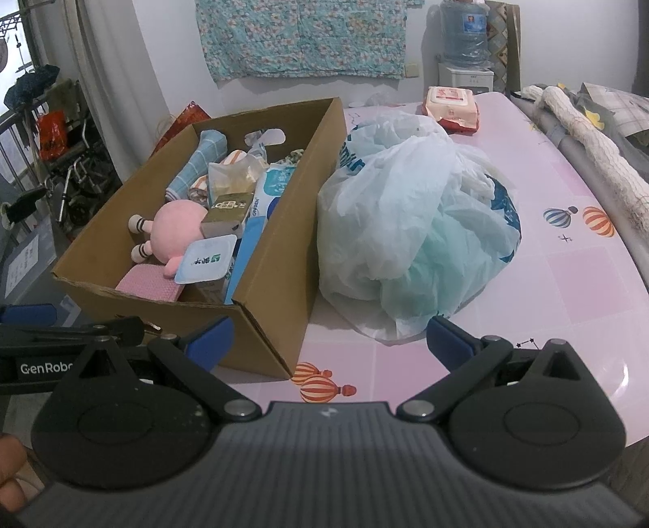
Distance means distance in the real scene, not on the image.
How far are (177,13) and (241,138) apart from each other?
147.4 centimetres

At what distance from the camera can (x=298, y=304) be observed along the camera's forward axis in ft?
0.828

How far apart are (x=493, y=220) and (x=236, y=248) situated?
0.234m

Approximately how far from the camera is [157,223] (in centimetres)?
33.8

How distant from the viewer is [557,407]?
0.144 feet

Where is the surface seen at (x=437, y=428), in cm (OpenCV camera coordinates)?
(2.0, 3.4, 4.7)

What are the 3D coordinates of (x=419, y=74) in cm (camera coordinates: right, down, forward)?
(53.1, -103.2, 153.9)

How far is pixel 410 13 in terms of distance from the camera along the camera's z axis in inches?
50.21

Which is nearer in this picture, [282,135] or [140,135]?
[282,135]

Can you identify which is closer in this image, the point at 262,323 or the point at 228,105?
the point at 262,323

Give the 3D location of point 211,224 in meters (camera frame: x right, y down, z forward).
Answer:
(-0.137, -0.029, 0.335)

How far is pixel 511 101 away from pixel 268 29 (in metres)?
1.430

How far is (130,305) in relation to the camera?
8.00 inches

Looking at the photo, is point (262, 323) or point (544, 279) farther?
point (544, 279)

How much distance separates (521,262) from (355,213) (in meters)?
0.199

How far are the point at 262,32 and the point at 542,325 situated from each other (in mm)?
1852

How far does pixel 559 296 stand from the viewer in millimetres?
242

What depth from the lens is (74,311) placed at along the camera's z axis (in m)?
0.417

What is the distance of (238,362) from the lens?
23.8cm

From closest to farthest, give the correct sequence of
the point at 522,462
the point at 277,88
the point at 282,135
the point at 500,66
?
1. the point at 522,462
2. the point at 282,135
3. the point at 500,66
4. the point at 277,88

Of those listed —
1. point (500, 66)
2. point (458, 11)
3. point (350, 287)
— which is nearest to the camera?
point (350, 287)

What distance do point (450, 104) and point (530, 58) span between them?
145.0 centimetres

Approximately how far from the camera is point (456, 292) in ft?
0.742
